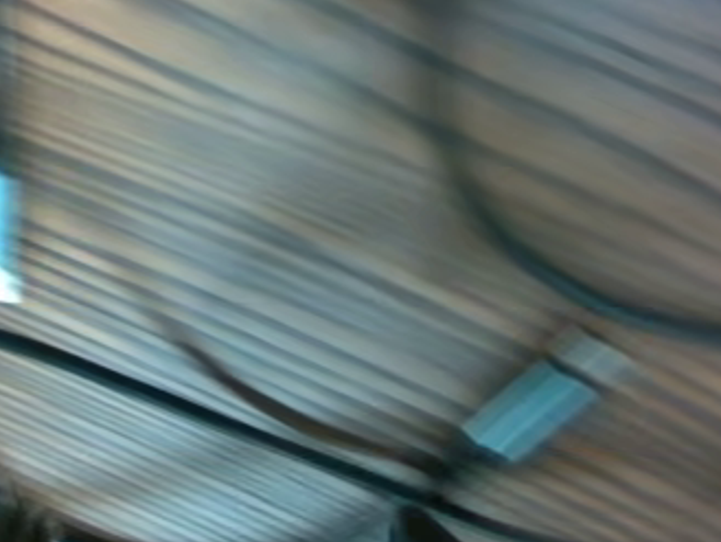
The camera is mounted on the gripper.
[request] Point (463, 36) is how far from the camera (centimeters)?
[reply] Measured from the camera, point (463, 36) is 11.7 cm away.
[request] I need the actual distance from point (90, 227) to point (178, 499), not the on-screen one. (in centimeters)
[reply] The actual distance between point (90, 227) and point (178, 499) is close to 6.4 cm.
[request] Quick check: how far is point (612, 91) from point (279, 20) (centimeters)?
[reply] The distance separating point (612, 91) and point (279, 20) is roughly 5.3 cm.
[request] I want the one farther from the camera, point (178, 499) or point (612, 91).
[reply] Depth comparison of point (178, 499) and point (612, 91): the farther is point (178, 499).
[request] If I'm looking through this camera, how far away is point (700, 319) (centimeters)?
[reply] The distance between the camera and point (700, 319) comes out to 13.3 cm.
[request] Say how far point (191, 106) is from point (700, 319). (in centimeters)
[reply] The distance separating point (191, 106) and point (700, 319) is roughly 9.4 cm.
